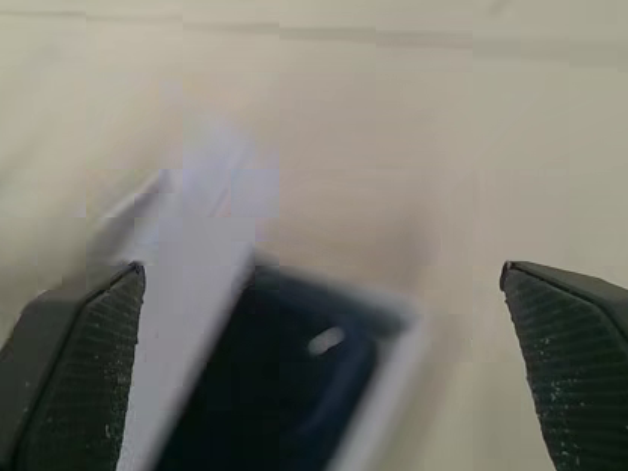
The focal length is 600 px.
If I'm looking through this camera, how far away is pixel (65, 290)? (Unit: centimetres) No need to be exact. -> around 8 centimetres
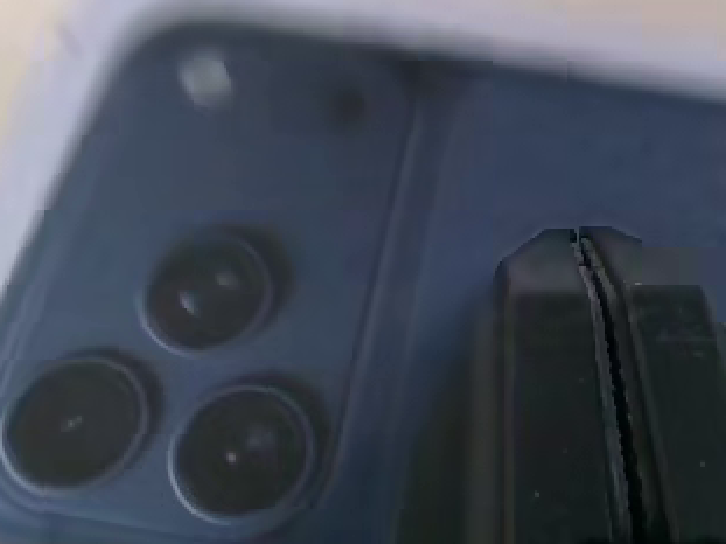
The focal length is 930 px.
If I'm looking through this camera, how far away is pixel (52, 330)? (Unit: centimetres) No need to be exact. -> around 11 centimetres
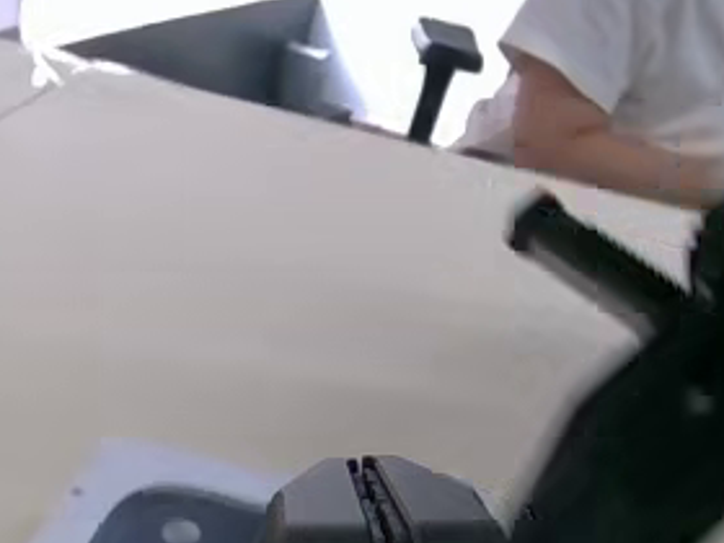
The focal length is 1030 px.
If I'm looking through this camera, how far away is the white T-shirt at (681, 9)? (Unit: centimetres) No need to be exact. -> around 102 centimetres
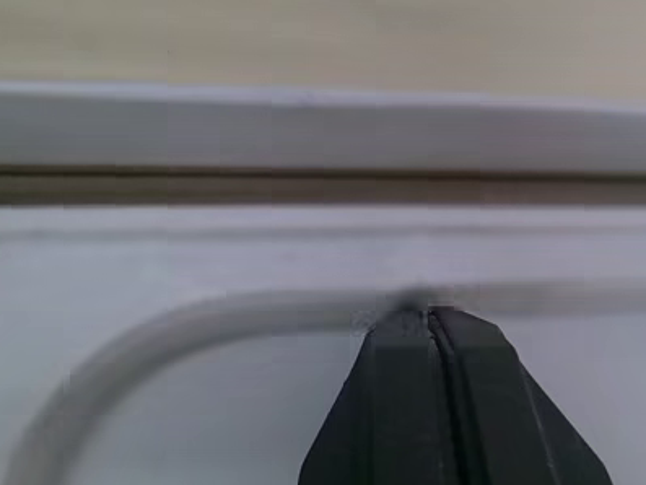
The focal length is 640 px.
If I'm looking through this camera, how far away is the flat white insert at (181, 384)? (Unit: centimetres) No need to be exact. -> around 9 centimetres
